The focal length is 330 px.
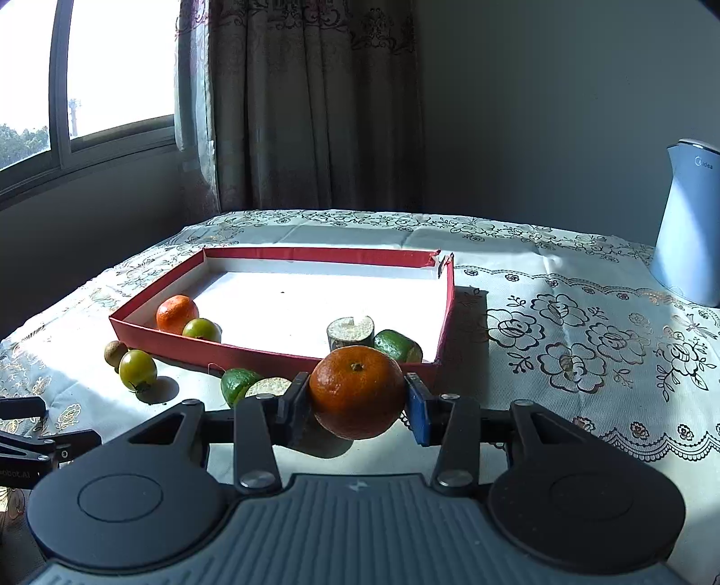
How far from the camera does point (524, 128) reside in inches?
38.38

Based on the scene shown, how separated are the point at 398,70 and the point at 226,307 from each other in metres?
1.179

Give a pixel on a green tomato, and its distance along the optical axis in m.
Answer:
(202, 329), 0.257 m

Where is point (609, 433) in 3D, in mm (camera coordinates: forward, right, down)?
(167, 172, 91)

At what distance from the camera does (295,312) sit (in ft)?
1.082

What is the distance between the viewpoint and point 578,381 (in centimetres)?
21.8

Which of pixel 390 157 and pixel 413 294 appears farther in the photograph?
pixel 390 157

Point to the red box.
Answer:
[278,353]

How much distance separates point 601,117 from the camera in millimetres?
781

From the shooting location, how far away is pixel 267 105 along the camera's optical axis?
2.399 ft

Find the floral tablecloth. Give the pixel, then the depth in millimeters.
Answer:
(563, 360), 240 millimeters

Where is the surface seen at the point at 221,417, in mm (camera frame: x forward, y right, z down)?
(91, -40, 35)

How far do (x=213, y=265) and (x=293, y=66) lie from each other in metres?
0.685

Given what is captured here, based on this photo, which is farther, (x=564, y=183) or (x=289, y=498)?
(x=564, y=183)

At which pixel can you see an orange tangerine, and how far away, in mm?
[357, 398], 113 mm

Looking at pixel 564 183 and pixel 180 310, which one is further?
pixel 564 183

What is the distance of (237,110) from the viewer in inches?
27.85

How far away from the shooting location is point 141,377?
0.224 metres

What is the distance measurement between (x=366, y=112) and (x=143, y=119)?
0.737 metres

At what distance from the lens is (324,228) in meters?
0.564

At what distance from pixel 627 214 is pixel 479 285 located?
3.195 ft
